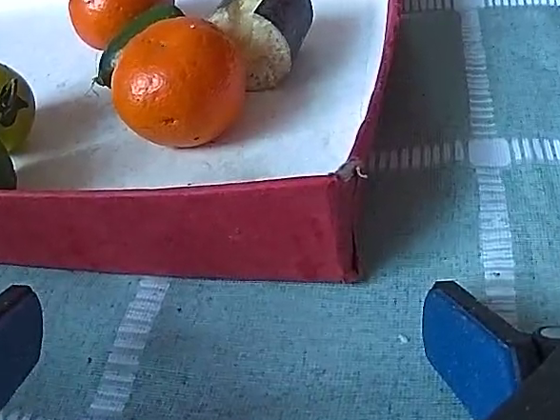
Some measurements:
The orange fruit seen at (x=180, y=78) is roughly 0.04 m across.
From the lens, the tray is about 0.16 m away.
From the tray seen at (x=265, y=203) to the orange fruit seen at (x=180, y=78) it is 0.07 m.
